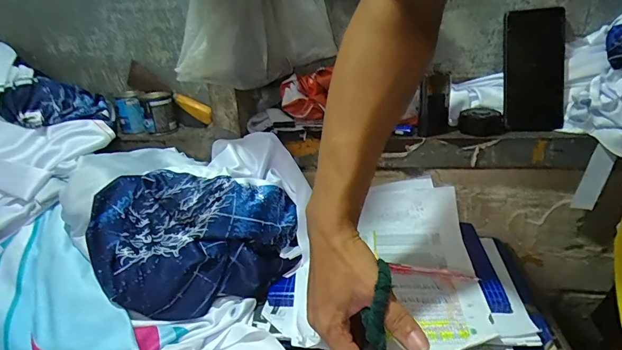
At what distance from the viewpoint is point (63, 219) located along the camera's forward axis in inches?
19.24

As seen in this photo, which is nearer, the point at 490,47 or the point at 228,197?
the point at 228,197

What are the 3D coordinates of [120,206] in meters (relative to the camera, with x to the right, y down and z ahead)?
(-0.228, 0.038, 0.466)

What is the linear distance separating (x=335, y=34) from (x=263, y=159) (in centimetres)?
23.1

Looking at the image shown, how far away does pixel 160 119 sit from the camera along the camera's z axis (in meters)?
0.64

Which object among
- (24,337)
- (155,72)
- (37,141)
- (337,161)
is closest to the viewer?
(337,161)

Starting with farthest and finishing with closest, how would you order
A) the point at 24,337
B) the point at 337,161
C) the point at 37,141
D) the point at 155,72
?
the point at 155,72 > the point at 37,141 > the point at 24,337 > the point at 337,161

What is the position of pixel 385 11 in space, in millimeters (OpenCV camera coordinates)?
(68, -149, 354)

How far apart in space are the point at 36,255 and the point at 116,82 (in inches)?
12.73

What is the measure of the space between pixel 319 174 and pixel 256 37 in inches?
11.27

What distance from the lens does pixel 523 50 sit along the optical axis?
558 millimetres

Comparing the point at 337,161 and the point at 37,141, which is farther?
the point at 37,141

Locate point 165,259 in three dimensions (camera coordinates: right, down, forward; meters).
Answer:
(-0.169, 0.099, 0.454)

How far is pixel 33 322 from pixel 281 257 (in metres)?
0.29

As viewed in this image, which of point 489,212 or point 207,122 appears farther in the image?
point 207,122

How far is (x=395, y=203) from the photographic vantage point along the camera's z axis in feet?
1.92

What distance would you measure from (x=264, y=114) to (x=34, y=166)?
336 millimetres

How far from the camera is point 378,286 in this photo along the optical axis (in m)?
0.32

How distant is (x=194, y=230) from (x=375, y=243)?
25.6cm

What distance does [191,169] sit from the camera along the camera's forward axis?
1.724 ft

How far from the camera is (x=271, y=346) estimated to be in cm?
43.0

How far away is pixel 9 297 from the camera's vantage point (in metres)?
0.47

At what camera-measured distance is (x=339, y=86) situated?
375mm
